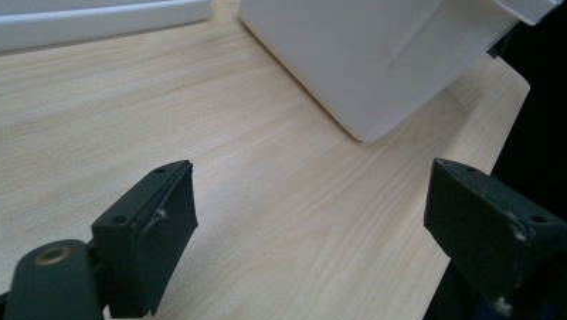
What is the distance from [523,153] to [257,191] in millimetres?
711

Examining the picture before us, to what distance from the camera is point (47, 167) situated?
0.477 ft

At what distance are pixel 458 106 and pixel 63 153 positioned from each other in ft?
1.220

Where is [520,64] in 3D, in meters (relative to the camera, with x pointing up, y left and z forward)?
(0.185, -0.459, 0.592)

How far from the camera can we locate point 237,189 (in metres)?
0.178

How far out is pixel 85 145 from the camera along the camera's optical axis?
0.158 meters

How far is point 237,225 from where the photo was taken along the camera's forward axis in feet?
0.545

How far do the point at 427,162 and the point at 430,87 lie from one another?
0.317 ft

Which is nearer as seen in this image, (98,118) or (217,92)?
(98,118)

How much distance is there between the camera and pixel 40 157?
14.6cm

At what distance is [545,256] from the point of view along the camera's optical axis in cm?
6.5

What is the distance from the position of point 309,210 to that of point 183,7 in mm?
180

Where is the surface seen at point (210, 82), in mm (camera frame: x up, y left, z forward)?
(55, 52, 217)

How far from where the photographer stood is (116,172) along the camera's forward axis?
0.158 metres

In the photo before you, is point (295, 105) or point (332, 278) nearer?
point (332, 278)

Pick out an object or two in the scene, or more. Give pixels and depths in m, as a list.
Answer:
- bin (376, 51): 0.197 m

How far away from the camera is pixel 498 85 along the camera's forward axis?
0.455 metres

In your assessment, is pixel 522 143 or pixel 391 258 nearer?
pixel 391 258
